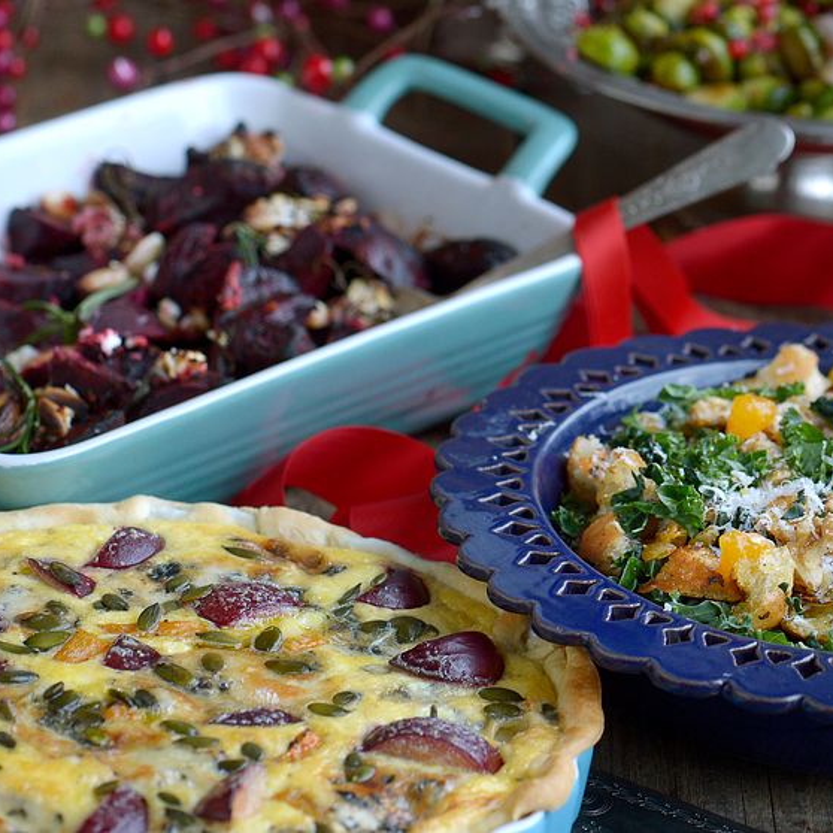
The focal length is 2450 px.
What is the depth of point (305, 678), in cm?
79.1
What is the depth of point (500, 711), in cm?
79.1
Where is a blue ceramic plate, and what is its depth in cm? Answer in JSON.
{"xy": [829, 684], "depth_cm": 76.7}
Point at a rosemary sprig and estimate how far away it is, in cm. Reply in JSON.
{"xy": [27, 411], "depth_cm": 94.6}
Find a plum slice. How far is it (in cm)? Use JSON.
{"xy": [433, 744], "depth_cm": 76.3}
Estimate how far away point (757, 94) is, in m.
1.213
